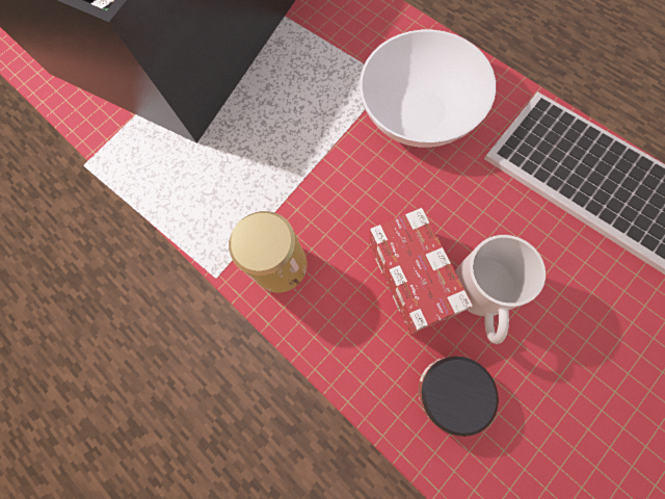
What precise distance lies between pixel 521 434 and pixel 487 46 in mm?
1459

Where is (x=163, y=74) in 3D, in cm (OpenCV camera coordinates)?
(-20.4, -21.2, 48.0)

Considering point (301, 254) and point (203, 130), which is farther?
point (203, 130)

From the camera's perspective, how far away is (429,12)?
1.546 meters

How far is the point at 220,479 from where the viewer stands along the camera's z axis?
3.687 feet

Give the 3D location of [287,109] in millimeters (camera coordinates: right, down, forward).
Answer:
(-69, -213, 605)

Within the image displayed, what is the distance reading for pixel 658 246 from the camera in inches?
19.53

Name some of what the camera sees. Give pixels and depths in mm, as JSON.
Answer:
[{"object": "can", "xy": [458, 395], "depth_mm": 443}, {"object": "keyboard", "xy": [588, 176], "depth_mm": 529}, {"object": "mug", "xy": [501, 279], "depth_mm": 507}, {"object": "box", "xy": [418, 270], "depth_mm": 454}]

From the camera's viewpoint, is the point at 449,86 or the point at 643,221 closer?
the point at 643,221

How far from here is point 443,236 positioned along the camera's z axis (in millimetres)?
533

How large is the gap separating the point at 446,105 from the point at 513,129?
0.101 m

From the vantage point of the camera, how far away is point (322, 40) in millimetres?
639

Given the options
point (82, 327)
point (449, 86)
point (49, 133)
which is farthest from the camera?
point (49, 133)

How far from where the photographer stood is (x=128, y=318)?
50.24 inches

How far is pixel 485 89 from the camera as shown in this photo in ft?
1.770

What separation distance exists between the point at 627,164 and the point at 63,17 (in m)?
0.702

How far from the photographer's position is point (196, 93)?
1.798 ft

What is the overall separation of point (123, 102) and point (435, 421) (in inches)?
24.20
